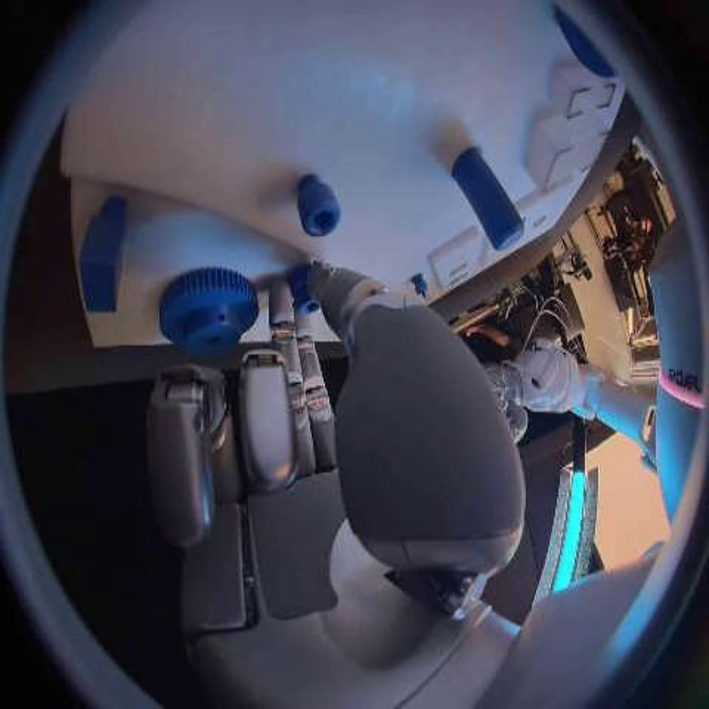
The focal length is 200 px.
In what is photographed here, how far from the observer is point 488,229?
6.6 cm

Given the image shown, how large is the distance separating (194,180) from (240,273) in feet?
0.189

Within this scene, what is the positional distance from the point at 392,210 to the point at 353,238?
0.024 meters

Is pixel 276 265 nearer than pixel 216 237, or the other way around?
pixel 216 237

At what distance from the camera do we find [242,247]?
0.078 meters

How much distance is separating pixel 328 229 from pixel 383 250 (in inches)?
3.06

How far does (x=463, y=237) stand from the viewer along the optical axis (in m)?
0.149

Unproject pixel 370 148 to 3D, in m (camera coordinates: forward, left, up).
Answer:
(0.055, -0.007, 0.057)

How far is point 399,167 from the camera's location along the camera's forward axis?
0.066 m

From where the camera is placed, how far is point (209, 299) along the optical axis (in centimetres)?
8.5

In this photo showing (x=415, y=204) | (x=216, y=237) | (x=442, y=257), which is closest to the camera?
(x=216, y=237)

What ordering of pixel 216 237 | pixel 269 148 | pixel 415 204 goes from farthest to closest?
1. pixel 415 204
2. pixel 216 237
3. pixel 269 148

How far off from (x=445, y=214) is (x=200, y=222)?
13.4cm

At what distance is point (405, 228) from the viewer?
4.36 inches

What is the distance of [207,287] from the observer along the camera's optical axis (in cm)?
8.1

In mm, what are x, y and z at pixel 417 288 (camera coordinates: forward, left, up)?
(204, -74, 57)

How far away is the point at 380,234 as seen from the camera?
0.353ft

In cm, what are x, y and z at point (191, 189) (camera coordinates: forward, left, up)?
(4.1, 4.7, 4.0)

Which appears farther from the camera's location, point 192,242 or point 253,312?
point 253,312

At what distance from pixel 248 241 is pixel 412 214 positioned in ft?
0.286

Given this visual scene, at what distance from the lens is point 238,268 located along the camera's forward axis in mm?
90

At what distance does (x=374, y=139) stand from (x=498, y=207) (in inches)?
2.11

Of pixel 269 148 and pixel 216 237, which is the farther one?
pixel 216 237
